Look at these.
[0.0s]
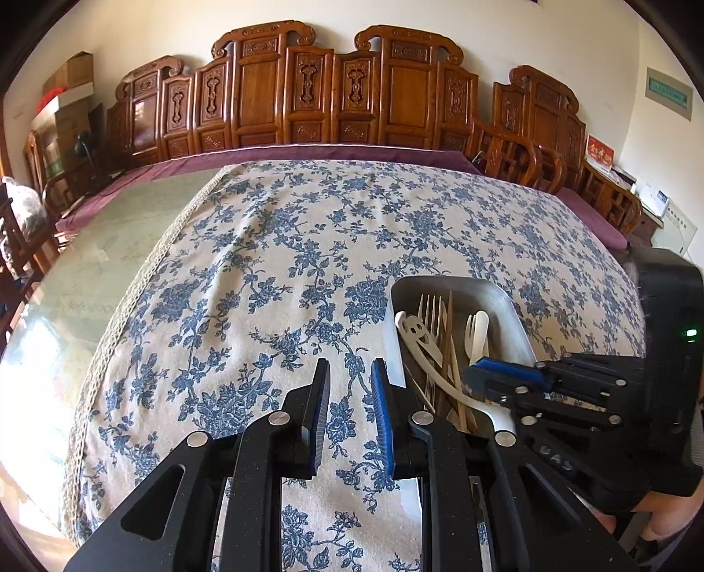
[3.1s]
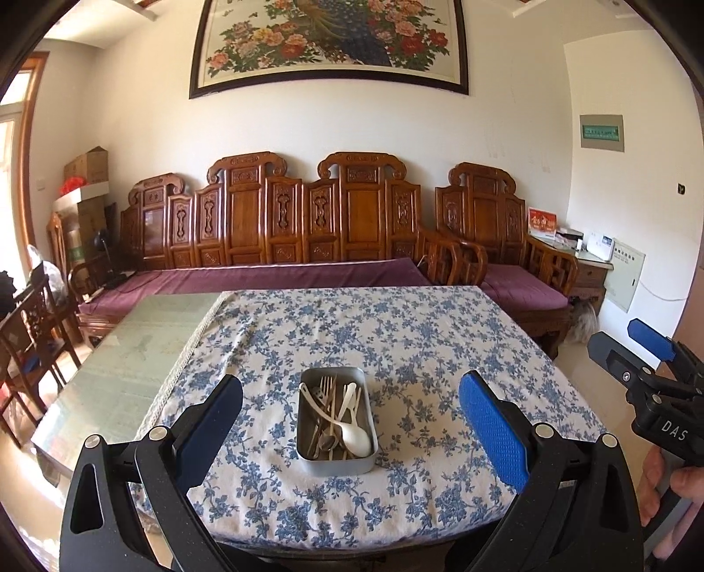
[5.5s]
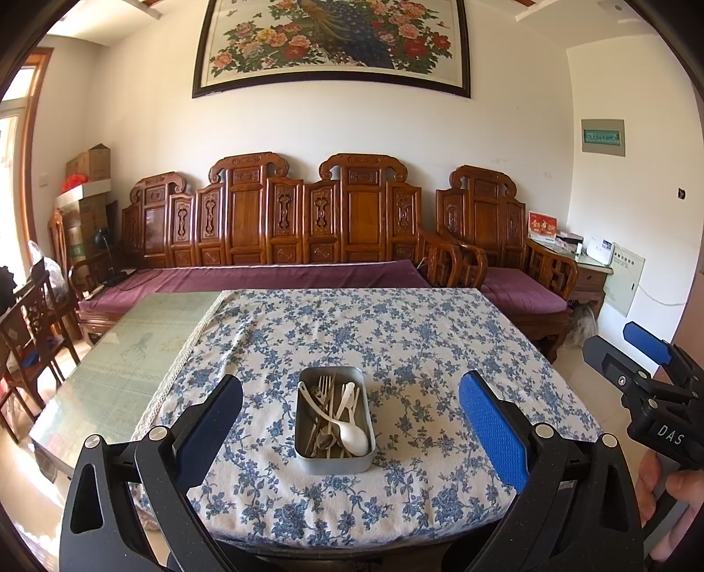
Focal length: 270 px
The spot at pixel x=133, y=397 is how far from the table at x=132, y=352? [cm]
Roughly 19.8 centimetres.
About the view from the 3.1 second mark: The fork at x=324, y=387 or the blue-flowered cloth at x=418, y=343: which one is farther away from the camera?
The blue-flowered cloth.
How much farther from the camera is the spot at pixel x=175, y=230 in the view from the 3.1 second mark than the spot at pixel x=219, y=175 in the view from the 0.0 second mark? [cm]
93.9 centimetres.
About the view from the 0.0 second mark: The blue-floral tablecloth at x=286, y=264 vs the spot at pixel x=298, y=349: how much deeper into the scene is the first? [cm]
Roughly 7.9 centimetres.
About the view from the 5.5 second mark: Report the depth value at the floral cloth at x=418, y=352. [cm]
Roughly 65.5 centimetres.
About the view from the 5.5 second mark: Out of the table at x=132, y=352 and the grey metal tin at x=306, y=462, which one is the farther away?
The table.
